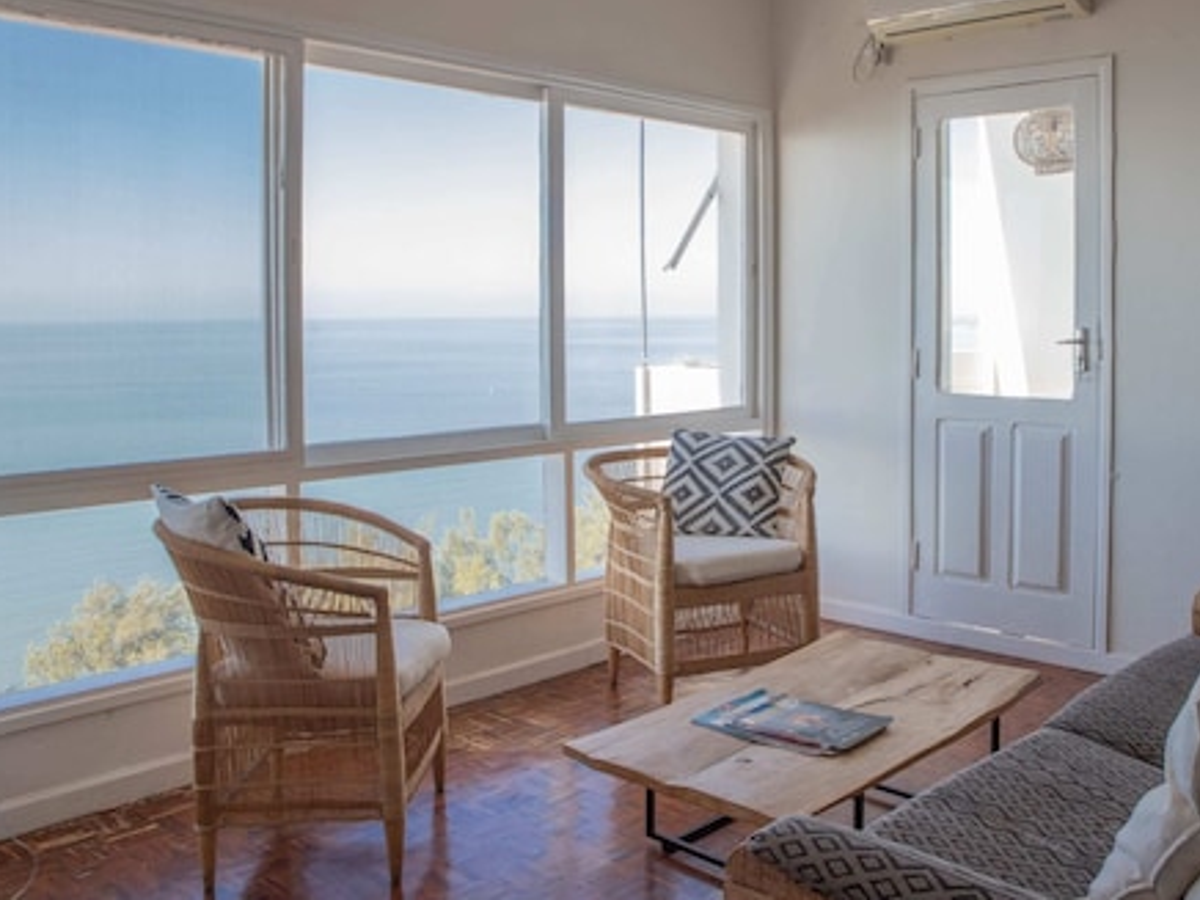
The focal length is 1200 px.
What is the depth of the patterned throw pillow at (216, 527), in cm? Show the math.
Edge pixels: (155, 510), (263, 542)
Actual size ≈ 23.7 cm
Apparent size = √((263 - 155)² + (542 - 510)²) = 113 px
Distance = focal length · actual size / apparent size = 1200 · 23.7 / 113 = 251.7 cm
